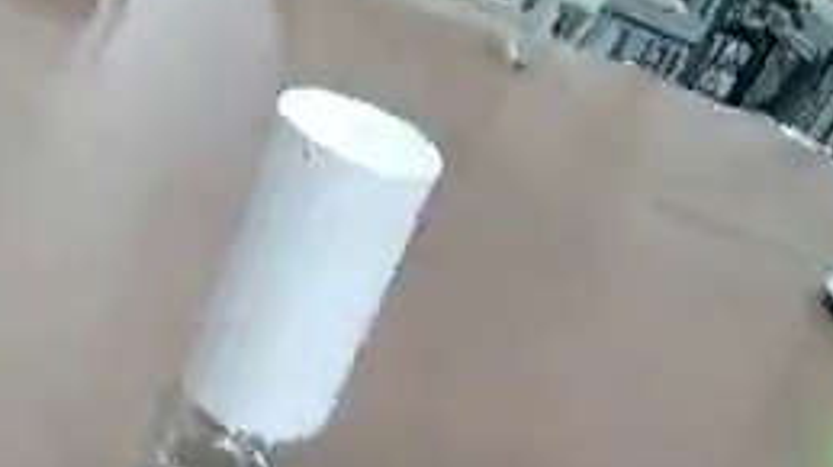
grip width for the tall white cylindrical lid at x=348, y=175 = 5.3 centimeters.
the tall white cylindrical lid at x=348, y=175 estimated length = 12.1 centimeters.
depth at the tall white cylindrical lid at x=348, y=175 = 39.8 centimeters.
